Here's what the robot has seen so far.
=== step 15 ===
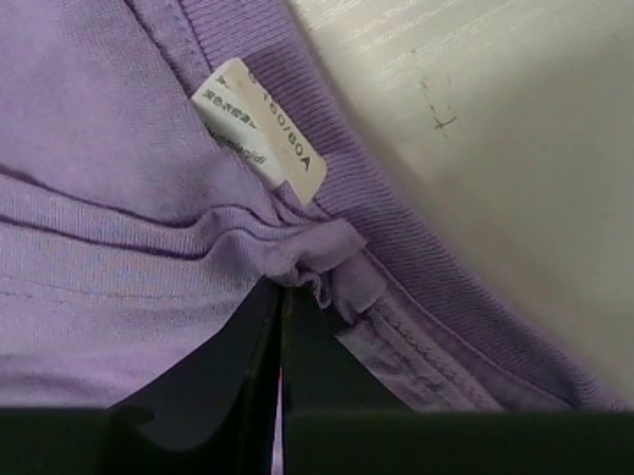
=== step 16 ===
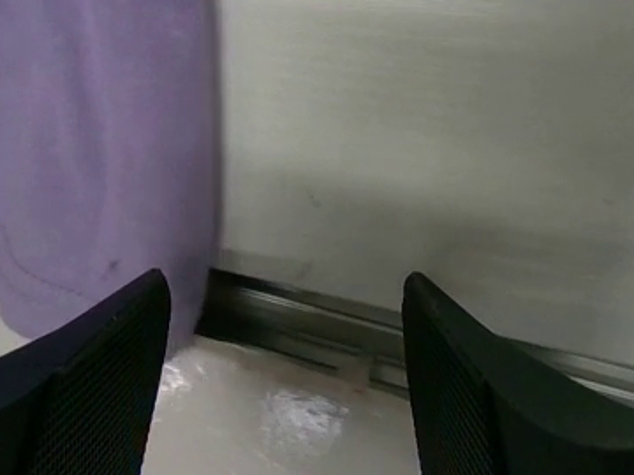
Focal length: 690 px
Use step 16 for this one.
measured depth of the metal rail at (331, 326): 16 centimetres.
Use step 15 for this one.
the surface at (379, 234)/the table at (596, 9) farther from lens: The surface at (379, 234).
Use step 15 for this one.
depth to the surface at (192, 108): 12 centimetres.
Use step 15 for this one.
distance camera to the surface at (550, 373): 15 centimetres.
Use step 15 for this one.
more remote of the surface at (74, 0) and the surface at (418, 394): The surface at (418, 394).
